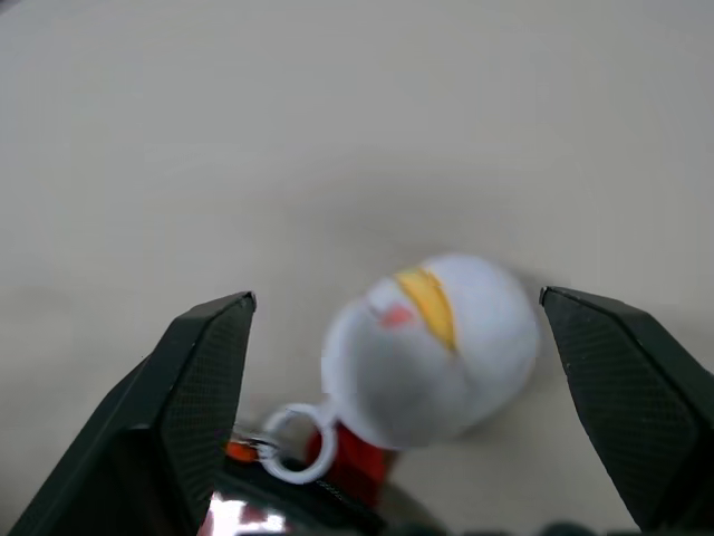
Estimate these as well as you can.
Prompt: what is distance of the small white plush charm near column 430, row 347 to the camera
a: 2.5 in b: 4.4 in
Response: b

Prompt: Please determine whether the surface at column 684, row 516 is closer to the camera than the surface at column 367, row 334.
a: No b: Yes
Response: b

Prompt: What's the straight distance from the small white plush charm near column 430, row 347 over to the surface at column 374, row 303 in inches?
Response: 0.8 in

